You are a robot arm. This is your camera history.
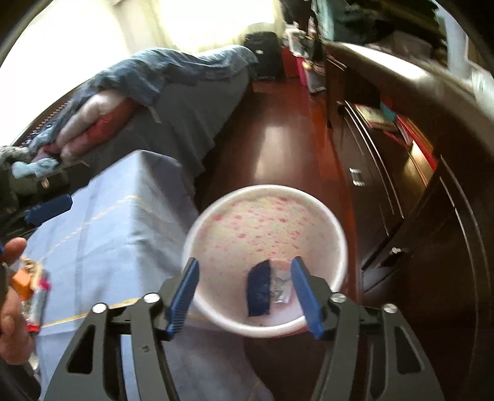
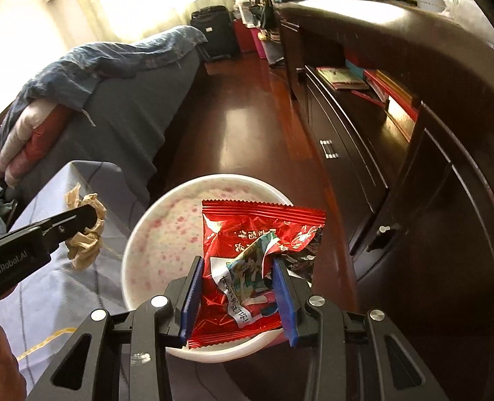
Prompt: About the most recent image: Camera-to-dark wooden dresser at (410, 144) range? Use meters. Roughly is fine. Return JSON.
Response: {"estimate_m": 0.19}

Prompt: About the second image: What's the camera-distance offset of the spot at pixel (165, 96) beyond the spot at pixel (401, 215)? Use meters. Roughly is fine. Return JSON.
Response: {"estimate_m": 0.70}

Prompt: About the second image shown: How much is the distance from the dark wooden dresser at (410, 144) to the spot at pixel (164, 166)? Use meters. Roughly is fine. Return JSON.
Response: {"estimate_m": 1.05}

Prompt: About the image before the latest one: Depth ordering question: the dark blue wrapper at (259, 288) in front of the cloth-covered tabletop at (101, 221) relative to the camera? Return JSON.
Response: {"estimate": false}

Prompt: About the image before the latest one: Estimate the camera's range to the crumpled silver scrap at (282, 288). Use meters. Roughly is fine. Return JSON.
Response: {"estimate_m": 0.41}

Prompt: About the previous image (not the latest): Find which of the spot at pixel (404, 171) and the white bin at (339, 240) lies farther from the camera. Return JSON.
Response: {"estimate": "spot at pixel (404, 171)"}

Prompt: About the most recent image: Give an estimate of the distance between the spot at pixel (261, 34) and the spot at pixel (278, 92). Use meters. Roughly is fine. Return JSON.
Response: {"estimate_m": 0.78}

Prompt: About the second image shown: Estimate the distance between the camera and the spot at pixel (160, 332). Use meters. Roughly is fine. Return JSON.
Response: {"estimate_m": 0.06}

